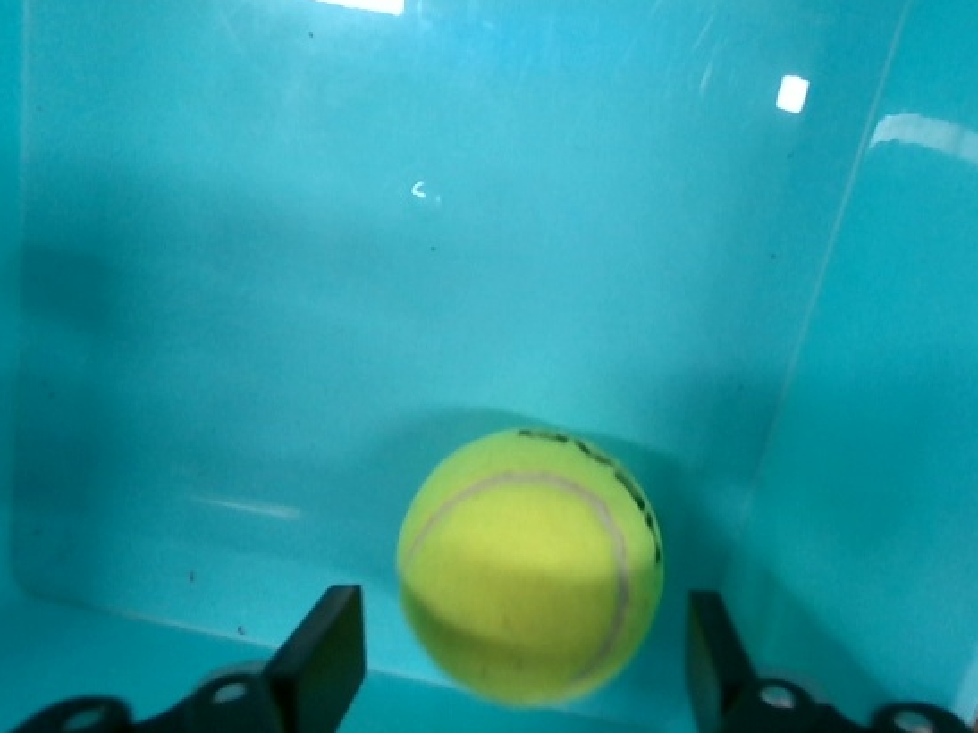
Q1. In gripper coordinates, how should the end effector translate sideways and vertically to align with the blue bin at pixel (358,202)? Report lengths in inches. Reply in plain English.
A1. The alignment correction needed for the blue bin at pixel (358,202) in the gripper frame is 1.8 in left and 3.9 in up.

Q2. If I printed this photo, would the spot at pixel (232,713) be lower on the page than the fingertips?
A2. Yes.

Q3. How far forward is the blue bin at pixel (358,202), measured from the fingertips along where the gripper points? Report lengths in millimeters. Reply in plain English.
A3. Measured along the approach axis, the fingertips are short of the blue bin at pixel (358,202) by 33 mm.

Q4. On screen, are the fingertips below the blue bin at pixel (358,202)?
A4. Yes.

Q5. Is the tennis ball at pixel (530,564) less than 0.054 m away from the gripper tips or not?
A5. Yes.

